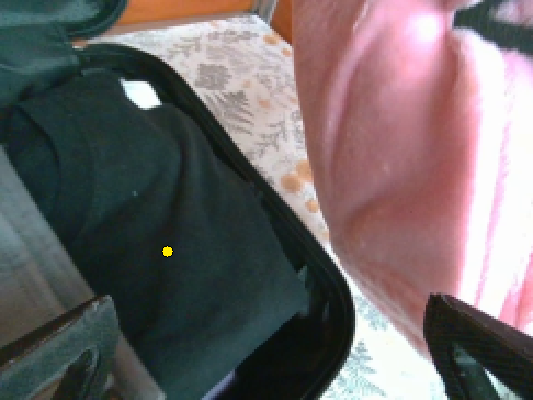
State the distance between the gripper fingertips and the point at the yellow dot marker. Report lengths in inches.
~4.9 inches

